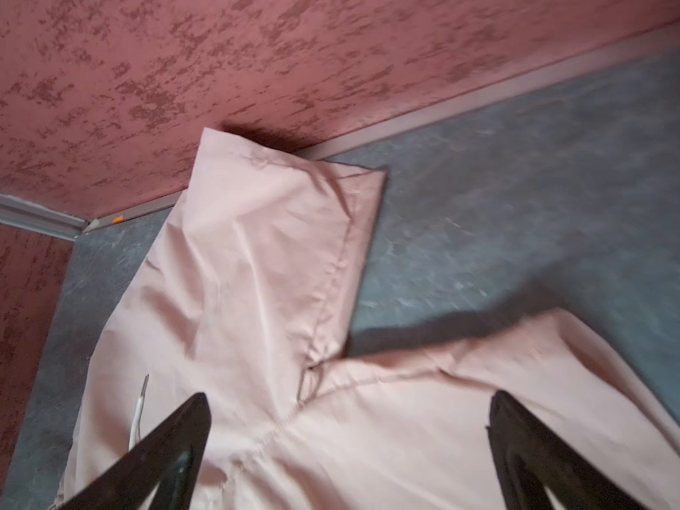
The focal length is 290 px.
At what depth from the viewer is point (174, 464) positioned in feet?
0.266

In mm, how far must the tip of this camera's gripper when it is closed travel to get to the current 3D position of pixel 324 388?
165

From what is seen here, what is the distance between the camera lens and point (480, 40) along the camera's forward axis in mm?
225

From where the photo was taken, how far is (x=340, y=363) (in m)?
0.247

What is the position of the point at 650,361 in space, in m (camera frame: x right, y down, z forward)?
(0.180, 0.058, 0.163)

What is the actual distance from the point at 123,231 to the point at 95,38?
1.055 ft

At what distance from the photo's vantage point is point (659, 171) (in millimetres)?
181

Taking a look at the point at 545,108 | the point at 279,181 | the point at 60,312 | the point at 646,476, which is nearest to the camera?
the point at 646,476

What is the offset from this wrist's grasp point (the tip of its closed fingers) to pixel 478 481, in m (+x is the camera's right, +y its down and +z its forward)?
(0.089, 0.089, 0.091)

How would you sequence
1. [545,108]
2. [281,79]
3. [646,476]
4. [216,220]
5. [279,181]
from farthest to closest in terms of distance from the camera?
[216,220] → [279,181] → [281,79] → [545,108] → [646,476]

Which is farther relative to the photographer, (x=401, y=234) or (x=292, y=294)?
(x=292, y=294)

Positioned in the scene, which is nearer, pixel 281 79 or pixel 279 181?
pixel 281 79

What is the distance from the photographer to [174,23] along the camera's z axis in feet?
0.710

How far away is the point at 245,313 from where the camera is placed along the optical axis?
311 mm

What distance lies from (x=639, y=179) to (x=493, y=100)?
11.8 centimetres

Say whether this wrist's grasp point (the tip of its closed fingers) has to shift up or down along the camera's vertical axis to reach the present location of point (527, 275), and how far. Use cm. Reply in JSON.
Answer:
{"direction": "up", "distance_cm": 3.5}

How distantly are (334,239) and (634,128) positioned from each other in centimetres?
23.7

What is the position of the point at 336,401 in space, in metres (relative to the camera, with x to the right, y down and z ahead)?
(-0.003, 0.114, 0.242)

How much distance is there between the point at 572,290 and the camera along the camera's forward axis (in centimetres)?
18.8

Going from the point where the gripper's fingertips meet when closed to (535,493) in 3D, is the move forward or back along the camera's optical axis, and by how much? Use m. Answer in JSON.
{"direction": "back", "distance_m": 0.021}

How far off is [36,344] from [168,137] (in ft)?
1.579

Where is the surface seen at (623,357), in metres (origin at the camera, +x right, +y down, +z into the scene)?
(0.169, 0.057, 0.169)

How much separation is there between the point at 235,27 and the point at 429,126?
7.04 inches

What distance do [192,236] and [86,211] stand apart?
0.342 meters

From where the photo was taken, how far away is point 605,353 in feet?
0.567

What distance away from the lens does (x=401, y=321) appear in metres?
0.234
